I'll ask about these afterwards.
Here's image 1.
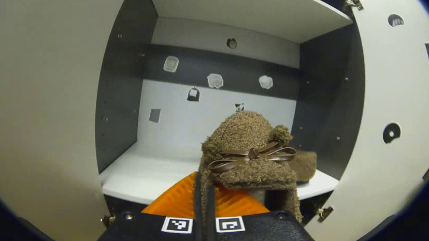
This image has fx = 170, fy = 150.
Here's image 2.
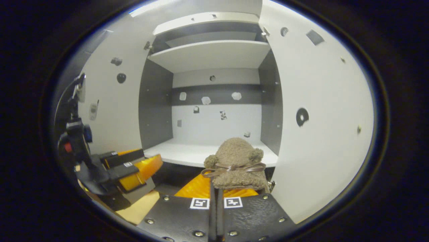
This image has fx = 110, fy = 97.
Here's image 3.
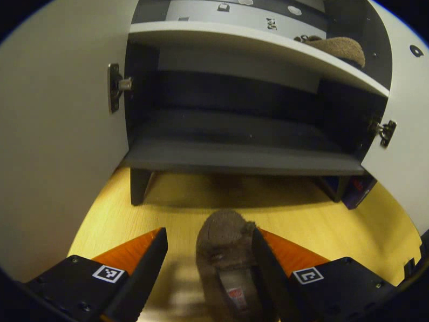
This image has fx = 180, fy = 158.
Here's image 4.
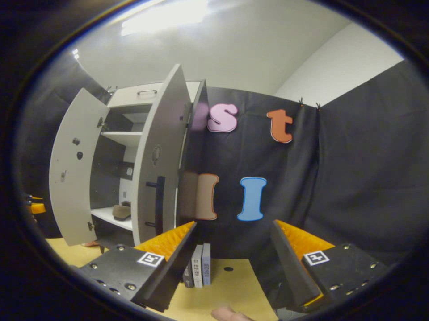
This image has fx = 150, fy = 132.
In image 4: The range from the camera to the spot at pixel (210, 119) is 89 centimetres.
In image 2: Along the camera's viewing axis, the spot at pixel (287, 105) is 23 centimetres out.
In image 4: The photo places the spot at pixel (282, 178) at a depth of 82 centimetres.
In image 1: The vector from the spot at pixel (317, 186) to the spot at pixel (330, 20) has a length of 44 centimetres.
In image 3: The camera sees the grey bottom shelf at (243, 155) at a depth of 23 centimetres.
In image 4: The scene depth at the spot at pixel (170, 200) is 42 centimetres.
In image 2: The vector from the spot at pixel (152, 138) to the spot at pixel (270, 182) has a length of 50 centimetres.
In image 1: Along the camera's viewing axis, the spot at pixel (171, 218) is 7 centimetres out.
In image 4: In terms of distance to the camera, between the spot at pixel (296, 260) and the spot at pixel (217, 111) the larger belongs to the spot at pixel (217, 111).
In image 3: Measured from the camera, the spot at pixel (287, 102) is 41 centimetres away.
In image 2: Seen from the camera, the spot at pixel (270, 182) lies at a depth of 27 centimetres.
